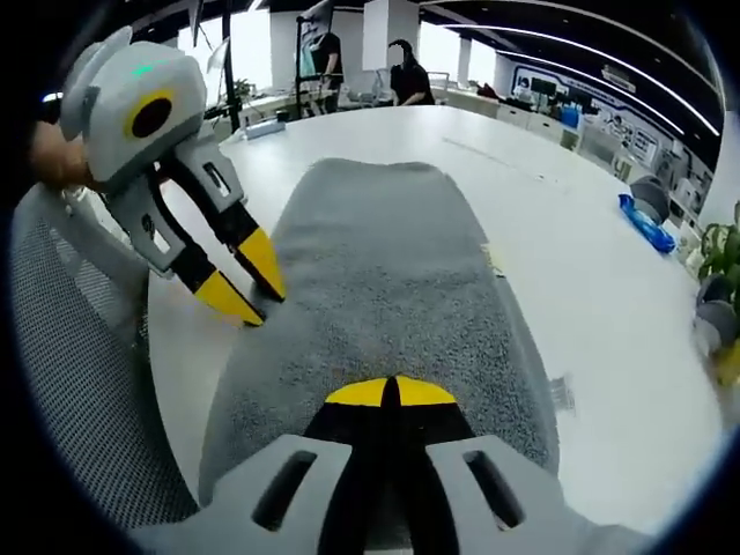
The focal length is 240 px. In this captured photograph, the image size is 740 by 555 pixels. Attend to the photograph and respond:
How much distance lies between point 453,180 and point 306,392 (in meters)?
0.29

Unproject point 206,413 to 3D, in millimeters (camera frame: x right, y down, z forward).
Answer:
(-107, 88, 100)

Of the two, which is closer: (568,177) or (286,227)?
(286,227)

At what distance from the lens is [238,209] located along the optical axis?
131mm

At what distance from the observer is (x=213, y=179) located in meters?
0.12

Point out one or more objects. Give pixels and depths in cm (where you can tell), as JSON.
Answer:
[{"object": "grey towel", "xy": [383, 254], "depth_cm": 19.1}, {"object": "white table", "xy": [577, 290], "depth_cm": 17.3}, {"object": "potted plant", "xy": [722, 250]}, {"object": "mesh chair", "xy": [81, 347]}]

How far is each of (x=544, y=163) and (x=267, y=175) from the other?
56.8 centimetres

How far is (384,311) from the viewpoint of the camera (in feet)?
0.51

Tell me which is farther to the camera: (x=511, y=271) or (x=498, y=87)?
(x=498, y=87)

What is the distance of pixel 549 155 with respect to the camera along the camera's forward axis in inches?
20.16

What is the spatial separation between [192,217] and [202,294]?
0.718 feet

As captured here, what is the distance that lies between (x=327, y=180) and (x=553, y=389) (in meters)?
0.30

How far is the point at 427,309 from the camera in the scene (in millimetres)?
154

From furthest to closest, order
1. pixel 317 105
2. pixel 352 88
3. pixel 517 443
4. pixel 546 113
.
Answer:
pixel 352 88, pixel 546 113, pixel 317 105, pixel 517 443

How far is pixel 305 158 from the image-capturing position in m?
0.36

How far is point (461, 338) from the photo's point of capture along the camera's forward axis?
5.43 inches

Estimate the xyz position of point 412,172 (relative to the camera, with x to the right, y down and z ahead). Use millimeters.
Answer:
(39, -129, 307)

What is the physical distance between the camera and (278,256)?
19.1 cm
